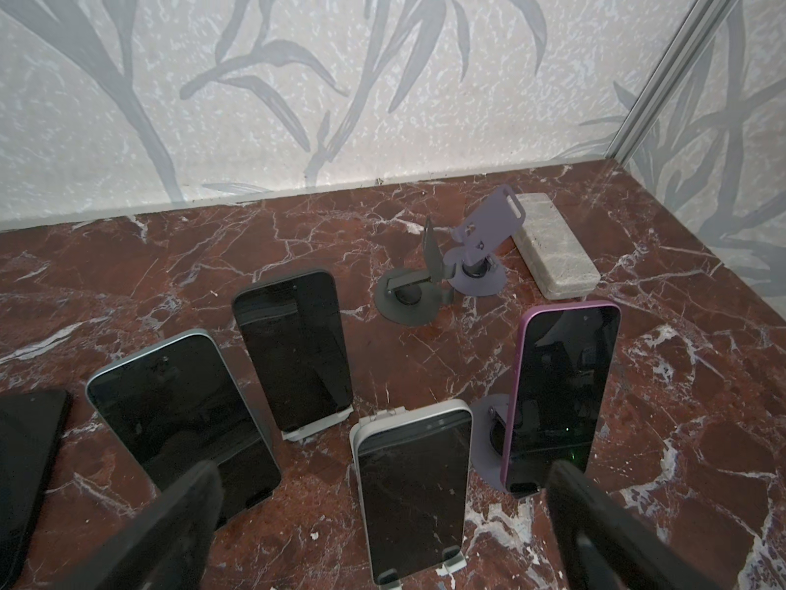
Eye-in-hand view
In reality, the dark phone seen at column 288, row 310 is 2.8 inches wide.
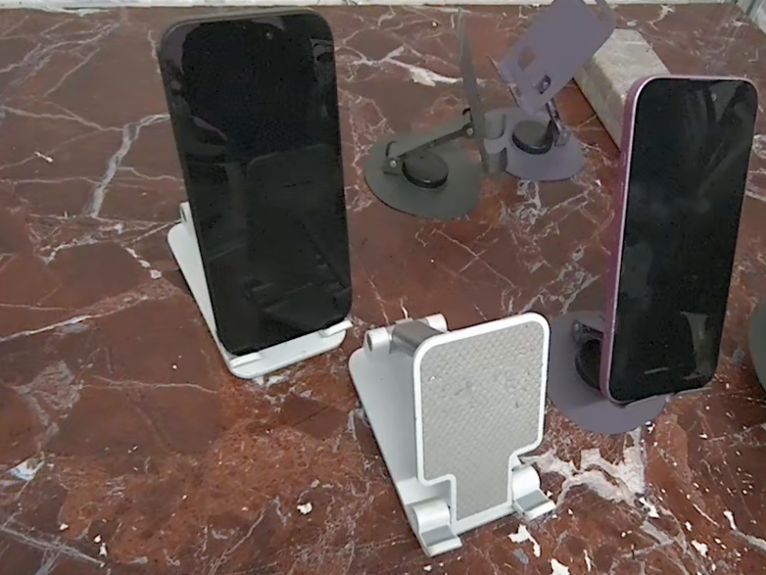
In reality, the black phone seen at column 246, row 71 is 2.8 inches wide.
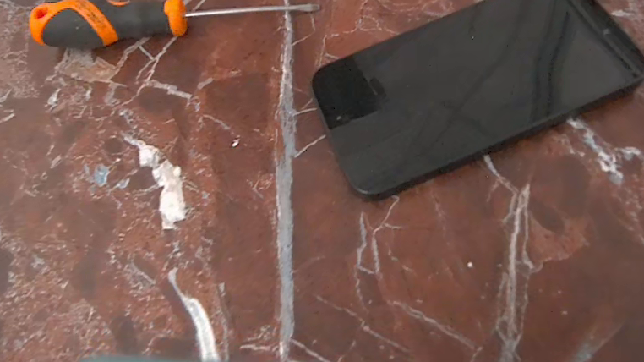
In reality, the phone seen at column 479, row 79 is 2.8 inches wide.
